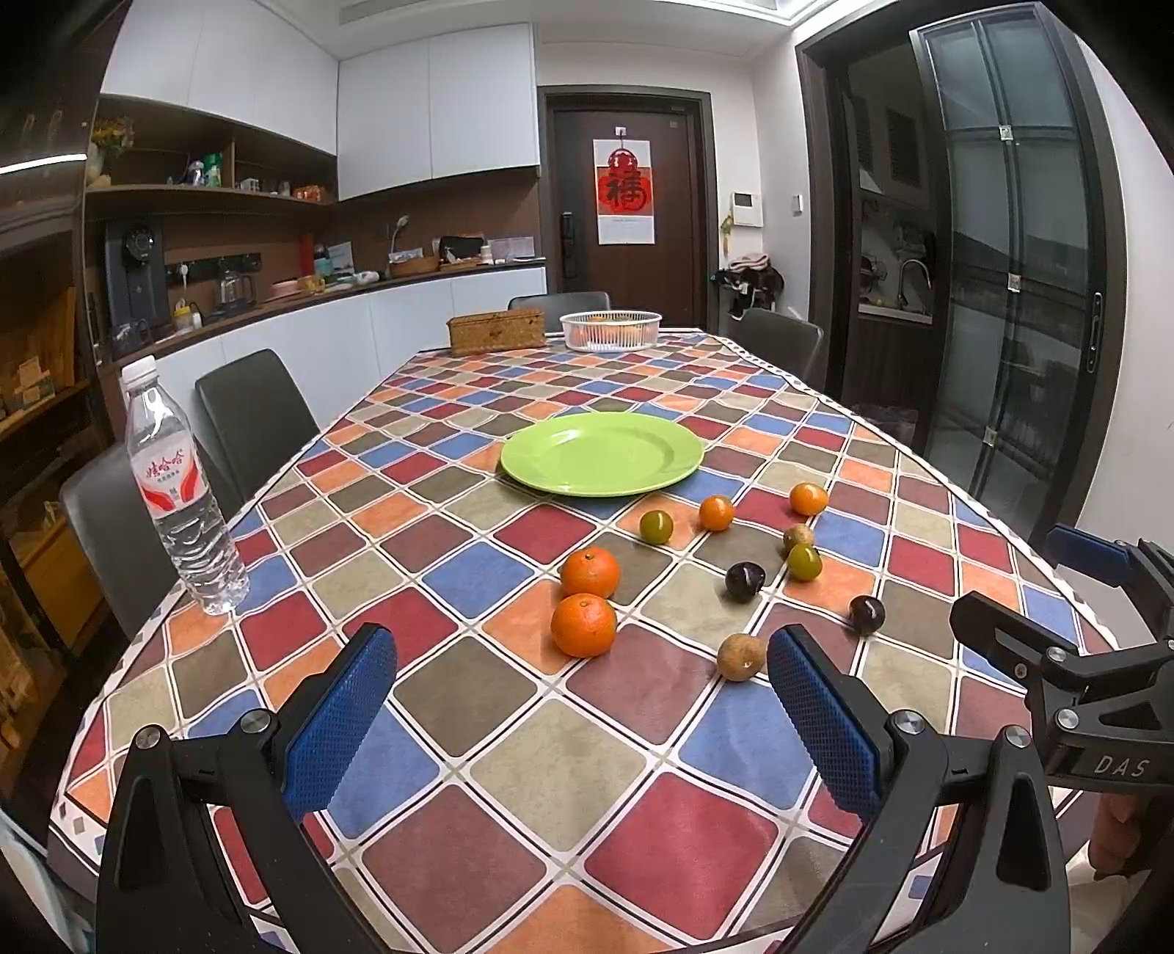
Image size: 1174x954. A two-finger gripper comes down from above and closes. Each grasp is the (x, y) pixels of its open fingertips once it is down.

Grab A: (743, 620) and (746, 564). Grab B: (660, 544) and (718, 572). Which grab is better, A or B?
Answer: A

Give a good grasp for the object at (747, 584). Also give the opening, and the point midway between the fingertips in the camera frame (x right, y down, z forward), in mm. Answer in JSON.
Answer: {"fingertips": [[709, 575], [774, 607]], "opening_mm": 55, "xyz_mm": [111, 64, 298]}

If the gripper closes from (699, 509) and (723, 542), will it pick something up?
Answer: Yes

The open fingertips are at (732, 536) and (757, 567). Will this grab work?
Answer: No

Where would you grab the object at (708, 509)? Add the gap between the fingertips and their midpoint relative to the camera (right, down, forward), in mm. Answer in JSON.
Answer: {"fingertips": [[690, 509], [742, 539]], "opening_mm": 61, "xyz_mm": [113, 21, 372]}

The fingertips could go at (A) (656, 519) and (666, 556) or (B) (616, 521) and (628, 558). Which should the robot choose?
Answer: A

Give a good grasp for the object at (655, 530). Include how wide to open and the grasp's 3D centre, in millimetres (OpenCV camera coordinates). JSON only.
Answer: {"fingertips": [[633, 554], [676, 520]], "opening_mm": 62, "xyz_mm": [60, 30, 363]}

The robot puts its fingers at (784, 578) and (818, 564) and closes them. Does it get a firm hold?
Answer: Yes

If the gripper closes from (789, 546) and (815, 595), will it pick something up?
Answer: No

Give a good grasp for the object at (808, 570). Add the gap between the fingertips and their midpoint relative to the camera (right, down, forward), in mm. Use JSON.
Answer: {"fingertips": [[772, 564], [832, 580]], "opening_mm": 50, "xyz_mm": [166, 55, 308]}

